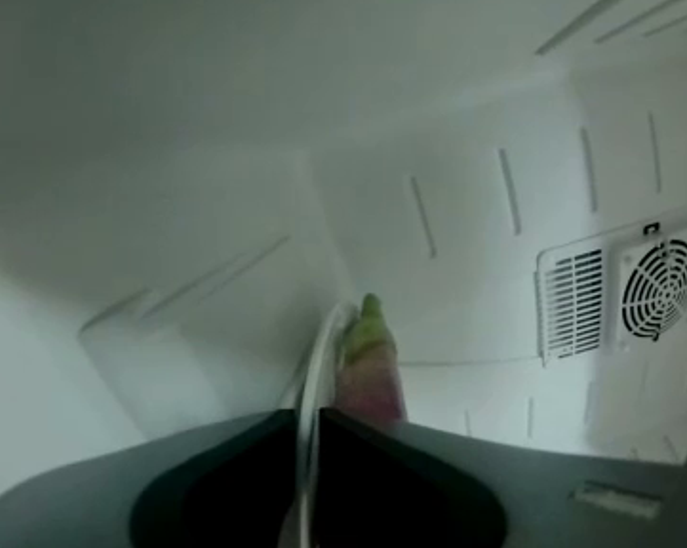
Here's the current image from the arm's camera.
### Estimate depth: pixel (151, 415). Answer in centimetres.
6.7

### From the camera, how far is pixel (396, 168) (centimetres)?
19.2

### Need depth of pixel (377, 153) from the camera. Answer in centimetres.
18.9

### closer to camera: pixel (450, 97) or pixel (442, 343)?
pixel (450, 97)

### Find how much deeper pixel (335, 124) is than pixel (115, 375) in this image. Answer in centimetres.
11.8

